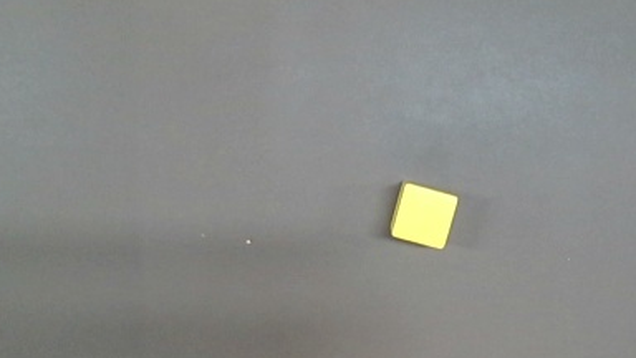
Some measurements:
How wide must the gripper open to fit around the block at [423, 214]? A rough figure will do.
~58 mm

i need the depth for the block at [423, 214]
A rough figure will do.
~591 mm

